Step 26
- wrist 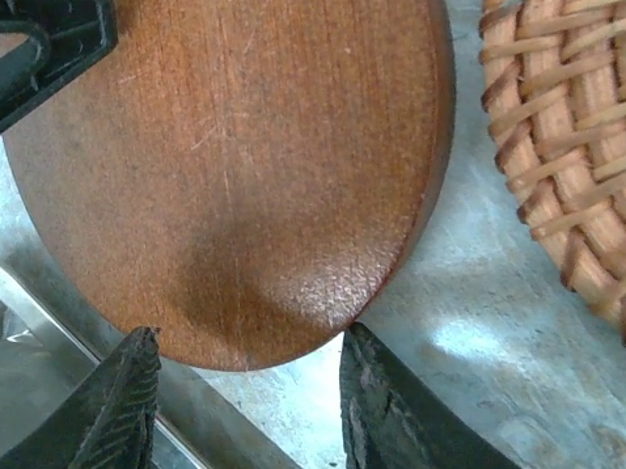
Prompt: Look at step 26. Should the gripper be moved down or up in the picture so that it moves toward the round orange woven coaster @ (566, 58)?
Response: up

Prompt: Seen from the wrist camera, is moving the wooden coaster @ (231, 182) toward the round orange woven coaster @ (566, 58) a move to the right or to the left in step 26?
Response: right

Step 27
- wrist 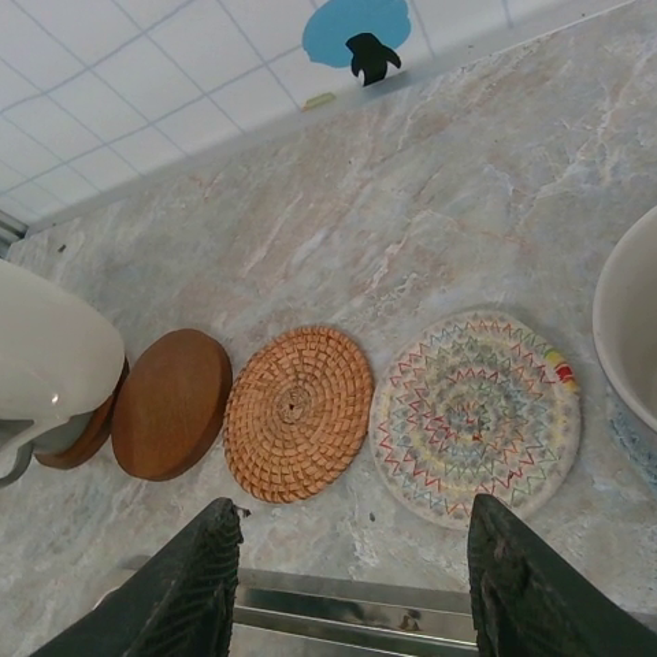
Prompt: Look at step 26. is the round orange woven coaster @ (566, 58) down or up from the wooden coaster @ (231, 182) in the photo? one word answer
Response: up

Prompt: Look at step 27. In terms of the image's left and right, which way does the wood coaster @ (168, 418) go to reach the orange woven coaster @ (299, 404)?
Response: right

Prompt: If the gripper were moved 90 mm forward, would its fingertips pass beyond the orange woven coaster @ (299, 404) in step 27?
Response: no

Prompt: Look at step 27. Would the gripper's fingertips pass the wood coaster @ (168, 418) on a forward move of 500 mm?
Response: yes

